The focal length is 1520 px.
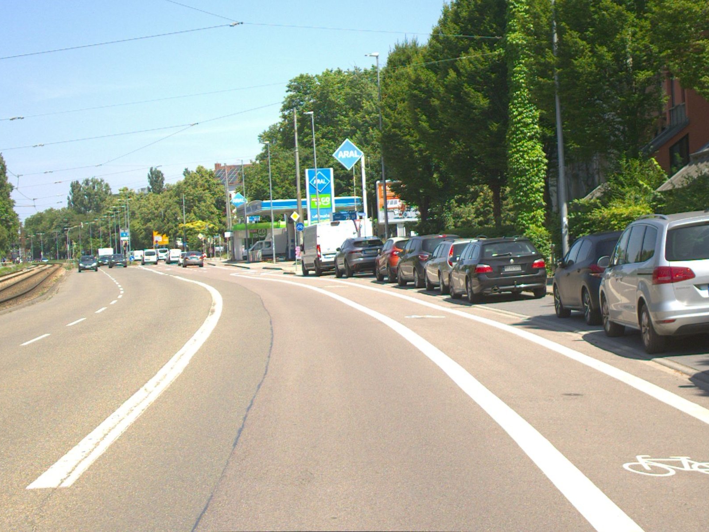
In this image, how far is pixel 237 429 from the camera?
477 inches

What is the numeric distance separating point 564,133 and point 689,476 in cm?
3959

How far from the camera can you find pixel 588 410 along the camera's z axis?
13722mm

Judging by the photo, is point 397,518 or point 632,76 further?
point 632,76

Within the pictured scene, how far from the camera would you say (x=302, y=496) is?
30.0 ft

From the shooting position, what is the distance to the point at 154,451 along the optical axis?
11120 millimetres

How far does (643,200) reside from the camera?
3736 cm

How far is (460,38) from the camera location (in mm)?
51118

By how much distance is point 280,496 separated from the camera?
9.10 metres

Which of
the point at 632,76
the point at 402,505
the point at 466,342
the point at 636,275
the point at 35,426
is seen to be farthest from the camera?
the point at 632,76

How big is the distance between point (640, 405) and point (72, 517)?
694 centimetres

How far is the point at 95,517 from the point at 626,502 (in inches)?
124

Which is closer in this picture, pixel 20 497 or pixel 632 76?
pixel 20 497

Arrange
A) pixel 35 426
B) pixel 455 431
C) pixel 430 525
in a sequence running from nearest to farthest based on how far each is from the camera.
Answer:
pixel 430 525 → pixel 455 431 → pixel 35 426

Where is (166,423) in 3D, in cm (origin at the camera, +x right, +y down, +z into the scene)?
(-159, 132, 1284)

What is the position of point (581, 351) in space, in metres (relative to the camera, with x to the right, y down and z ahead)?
(2.97, 1.12, 19.97)

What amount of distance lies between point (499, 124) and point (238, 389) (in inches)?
1408

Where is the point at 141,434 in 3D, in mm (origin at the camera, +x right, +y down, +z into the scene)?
(-1692, 1329, 12029)

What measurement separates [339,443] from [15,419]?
3.99 m

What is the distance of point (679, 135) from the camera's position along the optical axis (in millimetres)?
44210

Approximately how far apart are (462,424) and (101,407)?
12.6 ft

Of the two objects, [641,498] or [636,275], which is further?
[636,275]

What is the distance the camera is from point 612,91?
38.9m
